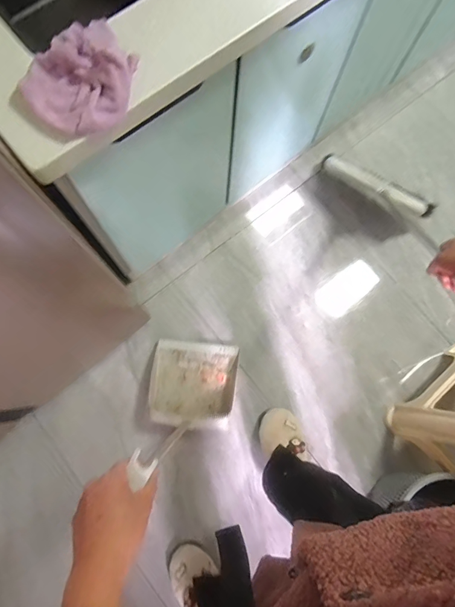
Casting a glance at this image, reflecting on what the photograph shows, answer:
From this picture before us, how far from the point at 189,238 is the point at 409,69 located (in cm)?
109.3

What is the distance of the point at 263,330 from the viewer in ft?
4.335

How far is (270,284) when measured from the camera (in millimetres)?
1363

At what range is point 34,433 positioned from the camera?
1234 mm

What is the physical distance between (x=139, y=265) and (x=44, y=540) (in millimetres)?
907

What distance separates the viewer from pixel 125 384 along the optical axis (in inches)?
51.09

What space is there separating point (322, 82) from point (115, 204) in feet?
2.417

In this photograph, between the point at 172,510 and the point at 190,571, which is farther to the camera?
the point at 172,510

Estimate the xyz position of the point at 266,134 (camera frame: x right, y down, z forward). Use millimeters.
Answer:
(134, -581, 1337)

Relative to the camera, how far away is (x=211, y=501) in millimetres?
1246

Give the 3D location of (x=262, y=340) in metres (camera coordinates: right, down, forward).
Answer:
(0.120, 0.124, 1.316)

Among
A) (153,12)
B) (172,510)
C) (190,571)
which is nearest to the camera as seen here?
(153,12)

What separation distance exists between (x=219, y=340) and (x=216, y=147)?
64.2 cm

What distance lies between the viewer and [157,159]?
126.5cm

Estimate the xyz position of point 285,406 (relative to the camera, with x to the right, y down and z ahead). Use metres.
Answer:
(0.190, 0.339, 1.280)

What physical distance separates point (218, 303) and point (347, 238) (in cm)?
52.5

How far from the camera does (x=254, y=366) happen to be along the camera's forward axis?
1.297 metres

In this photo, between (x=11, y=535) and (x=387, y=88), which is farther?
(x=387, y=88)

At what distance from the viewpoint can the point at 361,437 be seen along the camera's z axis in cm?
127.1

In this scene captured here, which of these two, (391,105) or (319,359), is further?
(391,105)

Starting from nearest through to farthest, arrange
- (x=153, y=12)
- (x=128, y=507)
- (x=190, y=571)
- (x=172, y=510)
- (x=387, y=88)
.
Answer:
(x=128, y=507) → (x=153, y=12) → (x=190, y=571) → (x=172, y=510) → (x=387, y=88)

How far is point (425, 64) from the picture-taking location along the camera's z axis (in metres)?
1.517

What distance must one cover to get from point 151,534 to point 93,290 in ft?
2.632
